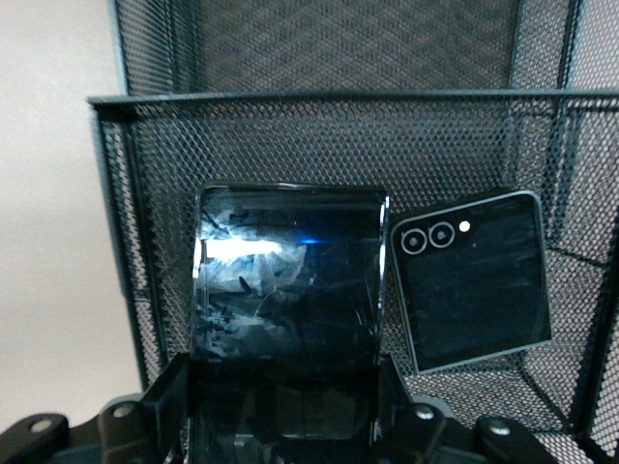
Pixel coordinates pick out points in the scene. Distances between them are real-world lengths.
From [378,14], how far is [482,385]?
0.280m

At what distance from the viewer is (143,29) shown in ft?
0.584

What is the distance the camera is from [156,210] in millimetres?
187

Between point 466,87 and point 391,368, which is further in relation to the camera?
point 466,87

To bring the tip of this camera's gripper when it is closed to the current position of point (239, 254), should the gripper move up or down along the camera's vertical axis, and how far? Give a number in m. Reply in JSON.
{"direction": "up", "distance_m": 0.052}

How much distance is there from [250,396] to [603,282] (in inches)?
7.60

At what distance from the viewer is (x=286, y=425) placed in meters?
0.139

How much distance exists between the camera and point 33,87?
27.5cm

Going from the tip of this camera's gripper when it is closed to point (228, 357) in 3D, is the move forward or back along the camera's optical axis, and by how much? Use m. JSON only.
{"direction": "back", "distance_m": 0.024}

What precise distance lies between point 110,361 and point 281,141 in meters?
0.250

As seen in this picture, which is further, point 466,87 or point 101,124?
point 466,87

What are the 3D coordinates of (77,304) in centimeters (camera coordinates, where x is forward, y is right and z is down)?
(32.1, -20.3, 6.1)

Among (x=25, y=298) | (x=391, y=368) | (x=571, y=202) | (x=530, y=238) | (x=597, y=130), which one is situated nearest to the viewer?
(x=391, y=368)

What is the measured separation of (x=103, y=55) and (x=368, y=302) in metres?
0.268

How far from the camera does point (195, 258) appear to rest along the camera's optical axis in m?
0.139

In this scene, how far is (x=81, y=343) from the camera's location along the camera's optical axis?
331 mm

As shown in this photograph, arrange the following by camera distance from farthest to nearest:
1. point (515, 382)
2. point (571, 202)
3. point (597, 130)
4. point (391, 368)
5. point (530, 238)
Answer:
point (515, 382) > point (571, 202) > point (597, 130) > point (530, 238) > point (391, 368)

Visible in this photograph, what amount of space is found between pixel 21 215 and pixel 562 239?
0.397 metres

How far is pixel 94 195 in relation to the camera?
11.72 inches

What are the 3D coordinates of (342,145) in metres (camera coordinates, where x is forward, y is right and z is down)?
(0.291, 0.024, -0.069)

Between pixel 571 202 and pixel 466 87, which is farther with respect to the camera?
pixel 466 87

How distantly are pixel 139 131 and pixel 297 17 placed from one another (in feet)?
0.541

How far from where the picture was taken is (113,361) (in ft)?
1.105

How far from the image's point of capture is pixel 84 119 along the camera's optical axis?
0.282 meters

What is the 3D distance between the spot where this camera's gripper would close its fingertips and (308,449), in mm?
34

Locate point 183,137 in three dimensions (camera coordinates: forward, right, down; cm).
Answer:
(18.0, -6.2, -4.6)

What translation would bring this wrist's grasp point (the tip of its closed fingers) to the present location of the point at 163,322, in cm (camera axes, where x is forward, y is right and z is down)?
(2.9, -6.6, -1.4)
